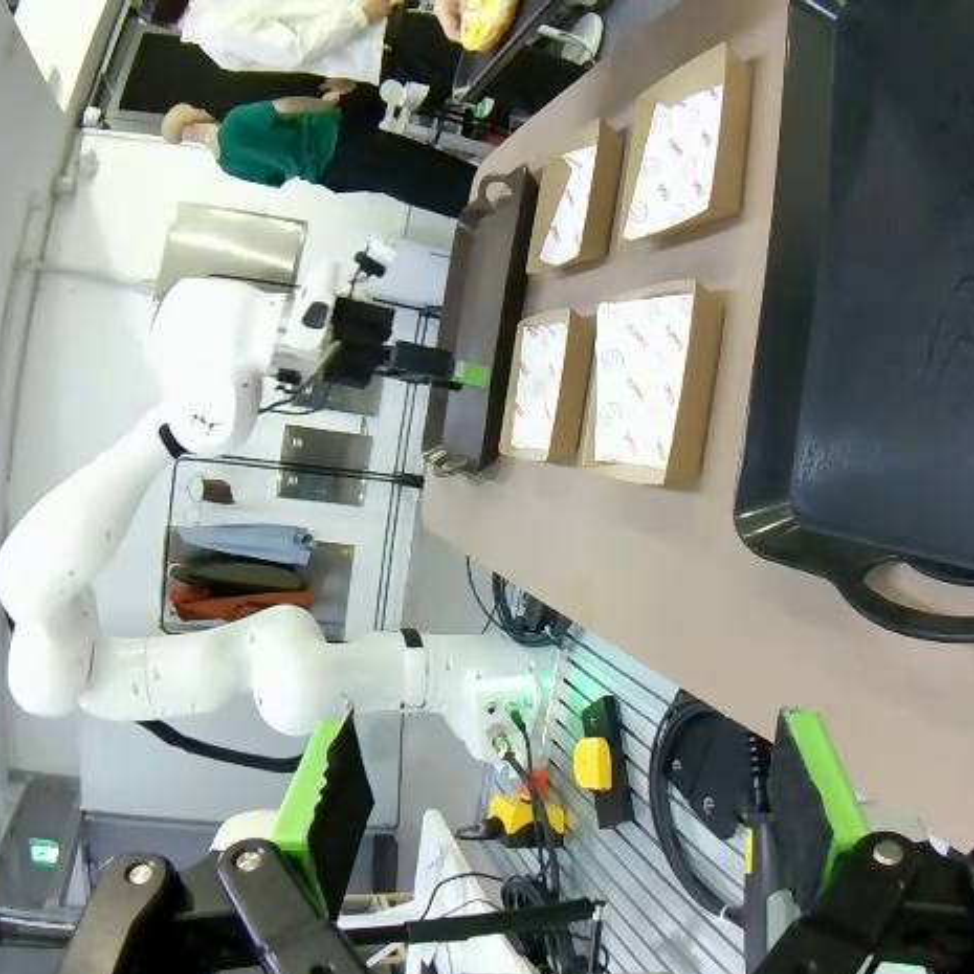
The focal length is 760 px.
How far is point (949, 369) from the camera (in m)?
0.33
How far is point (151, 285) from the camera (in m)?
3.42
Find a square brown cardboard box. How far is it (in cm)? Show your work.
Position in the image: (564, 438)
Opposite edges: (537, 459), (559, 310)
Apparent size = √((559 - 537)² + (459 - 310)²) = 151 px
Physical size ≈ 14.8 cm
Distance = focal length × physical size / apparent size = 760 × 14.8 / 151 = 74.5 cm
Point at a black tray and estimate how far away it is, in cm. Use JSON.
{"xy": [491, 250], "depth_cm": 93.6}
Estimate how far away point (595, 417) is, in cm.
62.6
